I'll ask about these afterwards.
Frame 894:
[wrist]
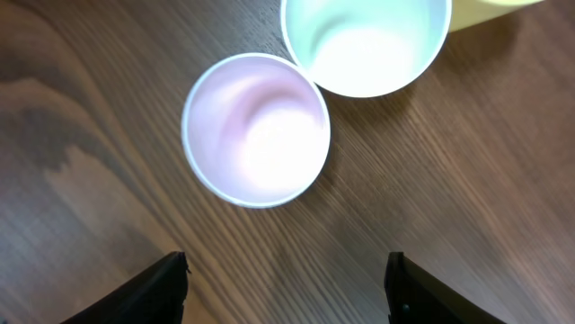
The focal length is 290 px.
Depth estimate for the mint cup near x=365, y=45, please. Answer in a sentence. The camera sees the mint cup near x=365, y=45 at a depth of 21.3 cm.
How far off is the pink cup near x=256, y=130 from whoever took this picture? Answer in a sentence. The z-distance from the camera to the pink cup near x=256, y=130 is 23.2 cm.
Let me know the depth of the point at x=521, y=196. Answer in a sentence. The distance between the lens and the point at x=521, y=196 is 22.1 cm.
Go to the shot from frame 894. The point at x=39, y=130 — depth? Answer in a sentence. The range from the camera to the point at x=39, y=130 is 25.3 cm.
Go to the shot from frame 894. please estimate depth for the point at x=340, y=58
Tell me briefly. The scene depth at the point at x=340, y=58 is 21.6 cm.
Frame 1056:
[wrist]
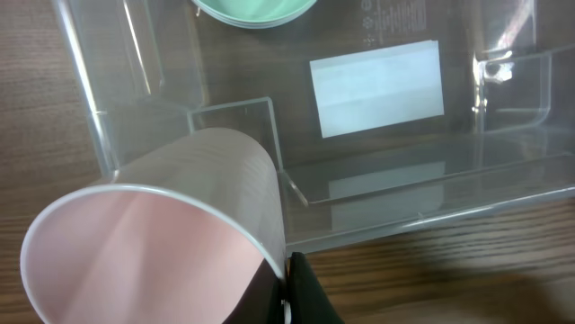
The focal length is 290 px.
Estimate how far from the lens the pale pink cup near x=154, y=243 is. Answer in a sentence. The pale pink cup near x=154, y=243 is at a depth of 12.8 cm.
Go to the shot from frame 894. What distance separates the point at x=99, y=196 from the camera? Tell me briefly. The point at x=99, y=196 sits 25.8 cm from the camera.
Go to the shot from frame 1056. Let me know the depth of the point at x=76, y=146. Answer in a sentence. The distance from the camera to the point at x=76, y=146 is 25.7 cm.
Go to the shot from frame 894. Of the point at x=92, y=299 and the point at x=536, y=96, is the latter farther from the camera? No.
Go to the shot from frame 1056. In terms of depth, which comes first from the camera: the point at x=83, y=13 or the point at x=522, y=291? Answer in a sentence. Out of the point at x=83, y=13 and the point at x=522, y=291, closest to the camera is the point at x=83, y=13.
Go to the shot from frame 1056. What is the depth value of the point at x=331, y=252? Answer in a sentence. The z-distance from the camera to the point at x=331, y=252 is 29.8 cm.
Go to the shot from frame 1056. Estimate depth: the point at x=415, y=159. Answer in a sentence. The point at x=415, y=159 lies at roughly 28.9 cm from the camera.
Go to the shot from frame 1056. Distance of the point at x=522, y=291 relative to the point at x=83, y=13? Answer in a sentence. The 3D distance between the point at x=83, y=13 and the point at x=522, y=291 comes to 52.3 cm.
